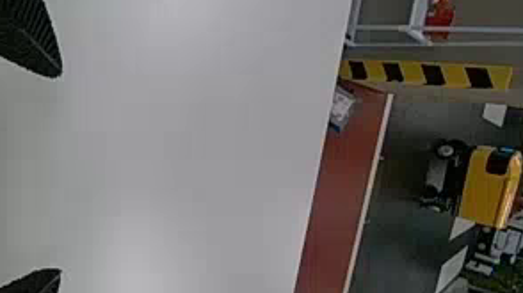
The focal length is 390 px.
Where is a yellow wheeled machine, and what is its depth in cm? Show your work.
Location: (474, 176)
Edges: (463, 218), (481, 146)
Apparent size = sqrt((481 - 463)^2 + (218 - 146)^2) = 74 px
Physical size: about 74.6 cm
Distance from the camera = focal length * physical size / apparent size = 390 * 74.6 / 74 = 393.2 cm
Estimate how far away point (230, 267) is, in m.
0.458
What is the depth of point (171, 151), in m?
0.353
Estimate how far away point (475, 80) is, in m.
1.713
